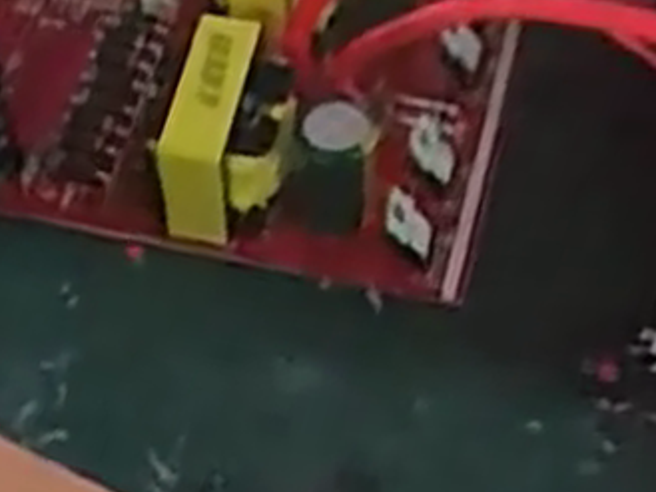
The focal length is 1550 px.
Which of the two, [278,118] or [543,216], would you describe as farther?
[543,216]

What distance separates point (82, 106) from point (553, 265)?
104 millimetres

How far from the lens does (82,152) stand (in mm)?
306

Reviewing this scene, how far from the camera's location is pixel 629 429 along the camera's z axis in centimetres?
28.3

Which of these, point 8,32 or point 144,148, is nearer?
point 144,148

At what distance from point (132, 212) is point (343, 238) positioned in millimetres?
42

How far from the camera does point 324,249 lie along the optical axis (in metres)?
0.303

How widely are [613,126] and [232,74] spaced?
0.095 metres

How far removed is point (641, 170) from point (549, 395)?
0.069 meters

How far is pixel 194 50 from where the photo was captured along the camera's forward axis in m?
0.293

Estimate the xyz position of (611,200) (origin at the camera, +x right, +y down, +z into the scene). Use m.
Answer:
(0.058, -0.010, 0.337)

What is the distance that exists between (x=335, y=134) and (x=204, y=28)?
0.110 feet

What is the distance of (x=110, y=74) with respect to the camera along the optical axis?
1.022ft

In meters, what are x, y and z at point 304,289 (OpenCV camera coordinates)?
(-0.005, 0.008, 0.302)

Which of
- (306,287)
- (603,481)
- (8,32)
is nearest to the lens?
(603,481)

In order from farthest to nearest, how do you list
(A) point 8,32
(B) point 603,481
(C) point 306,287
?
(A) point 8,32
(C) point 306,287
(B) point 603,481

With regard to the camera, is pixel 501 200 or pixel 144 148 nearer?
pixel 144 148

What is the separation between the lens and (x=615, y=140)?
341 mm

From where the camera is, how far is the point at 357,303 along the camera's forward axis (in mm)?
303

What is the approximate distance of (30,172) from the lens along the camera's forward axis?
31.3 cm

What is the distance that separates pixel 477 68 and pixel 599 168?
0.036 meters

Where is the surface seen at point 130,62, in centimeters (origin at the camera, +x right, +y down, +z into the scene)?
(-4.0, -3.7, 31.3)

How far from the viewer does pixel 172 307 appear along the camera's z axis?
0.995 ft
